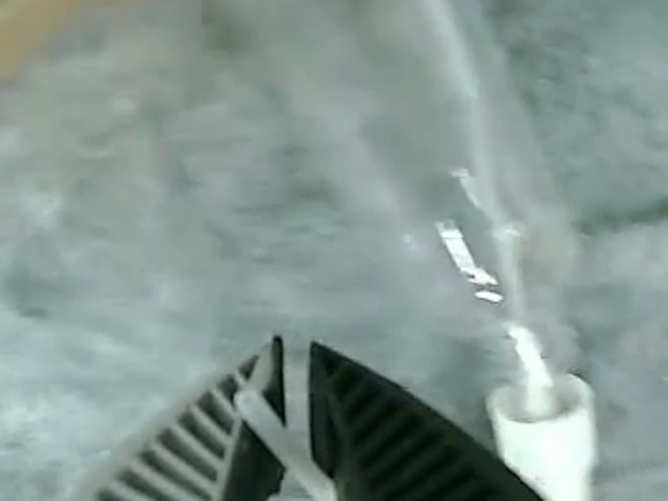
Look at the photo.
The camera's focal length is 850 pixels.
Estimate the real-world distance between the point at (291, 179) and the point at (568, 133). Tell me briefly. Roughly 6.2 centimetres.
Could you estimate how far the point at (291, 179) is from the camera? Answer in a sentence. The point at (291, 179) sits about 19.3 centimetres away.
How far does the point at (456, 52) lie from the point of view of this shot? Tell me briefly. About 18.3 centimetres.
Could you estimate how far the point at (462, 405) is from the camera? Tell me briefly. 20.3 centimetres.
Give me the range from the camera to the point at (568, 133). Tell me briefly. 18.5 centimetres from the camera.
